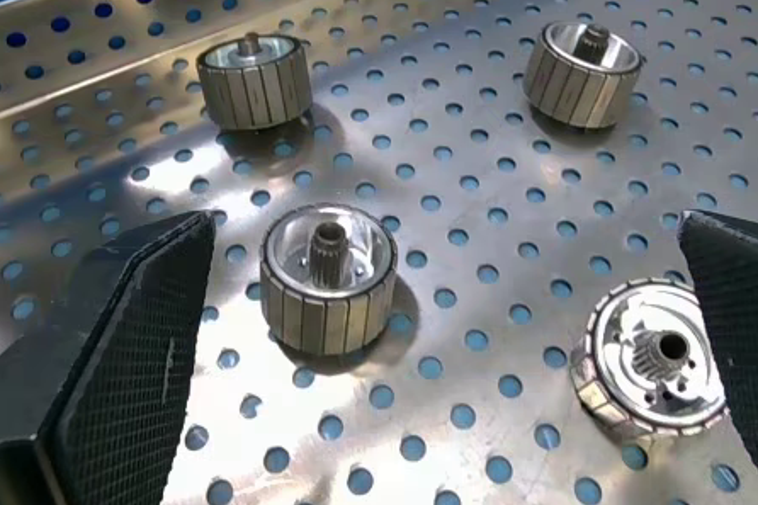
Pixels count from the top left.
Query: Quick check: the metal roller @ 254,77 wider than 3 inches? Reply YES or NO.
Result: NO
